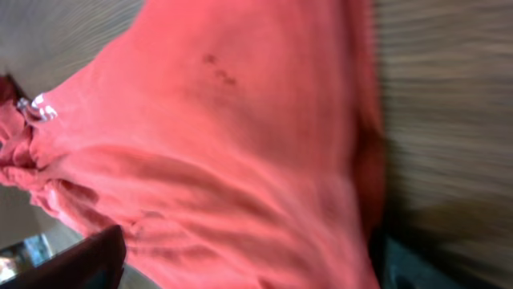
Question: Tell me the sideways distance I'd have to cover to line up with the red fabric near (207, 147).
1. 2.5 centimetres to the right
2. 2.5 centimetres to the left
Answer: 2

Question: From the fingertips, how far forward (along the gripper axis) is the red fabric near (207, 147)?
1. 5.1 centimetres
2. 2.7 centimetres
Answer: 1

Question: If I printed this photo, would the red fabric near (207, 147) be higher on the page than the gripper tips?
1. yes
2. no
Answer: 1

